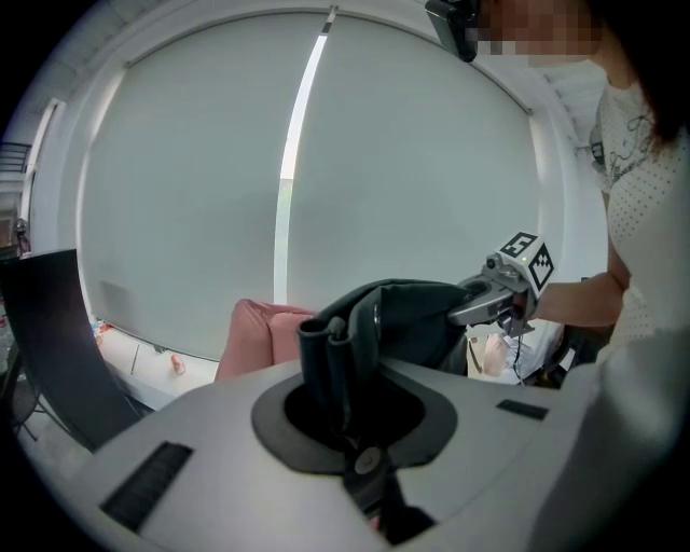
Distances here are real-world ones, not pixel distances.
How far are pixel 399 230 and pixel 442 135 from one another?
545 mm

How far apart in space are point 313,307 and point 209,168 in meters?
0.725

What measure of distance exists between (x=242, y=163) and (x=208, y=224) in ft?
0.901

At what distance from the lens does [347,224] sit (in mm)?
607

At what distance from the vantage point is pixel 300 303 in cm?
65.0

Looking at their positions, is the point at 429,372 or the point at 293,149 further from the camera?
the point at 293,149

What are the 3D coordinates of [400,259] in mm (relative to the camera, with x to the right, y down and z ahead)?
(227, -67, 665)

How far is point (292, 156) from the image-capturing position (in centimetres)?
52.0

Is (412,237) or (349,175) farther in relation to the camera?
(412,237)

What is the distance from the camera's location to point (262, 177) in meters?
0.517

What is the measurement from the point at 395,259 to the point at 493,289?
46.8cm

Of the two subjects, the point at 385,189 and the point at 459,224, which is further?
the point at 459,224

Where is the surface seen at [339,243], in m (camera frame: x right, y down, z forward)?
(-0.029, -0.124, 0.618)

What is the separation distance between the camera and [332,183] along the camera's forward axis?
0.566m

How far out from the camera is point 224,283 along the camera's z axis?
57.7cm

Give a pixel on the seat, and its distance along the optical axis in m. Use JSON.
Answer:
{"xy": [259, 334], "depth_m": 0.472}

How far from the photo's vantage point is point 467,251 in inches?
27.81

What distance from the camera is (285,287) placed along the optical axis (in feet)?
2.081
